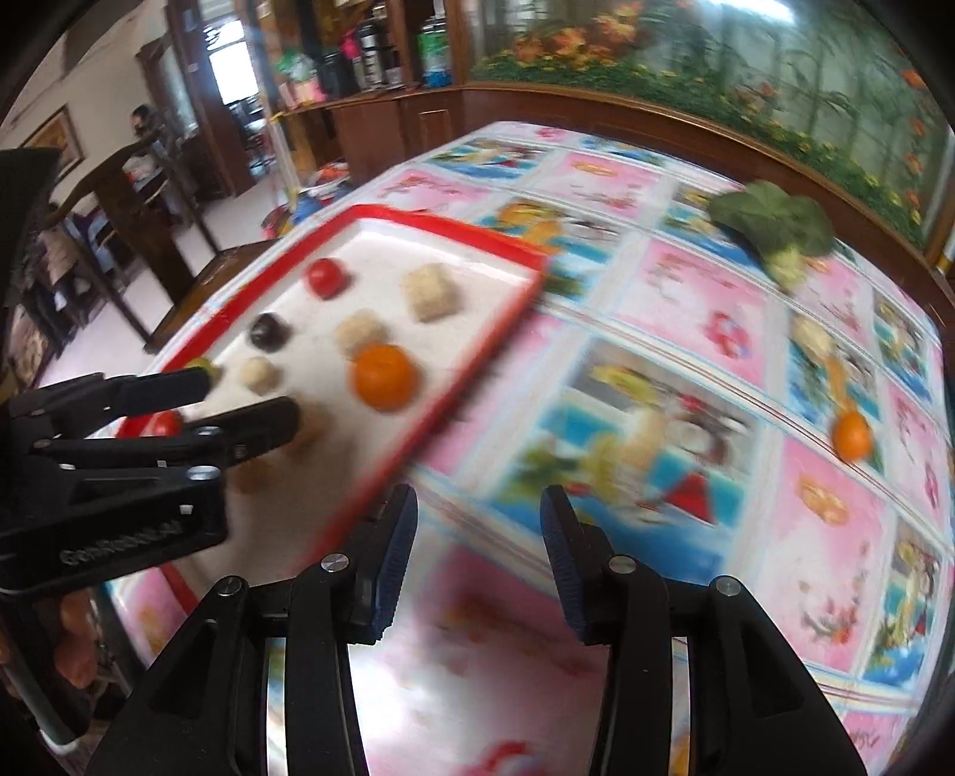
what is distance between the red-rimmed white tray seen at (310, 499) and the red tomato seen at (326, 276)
I get 15.8 cm.
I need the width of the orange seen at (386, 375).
3.2 cm, roughly.
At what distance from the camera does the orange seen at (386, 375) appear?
Around 17.8 cm.
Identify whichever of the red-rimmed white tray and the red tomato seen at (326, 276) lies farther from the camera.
The more distant is the red tomato.
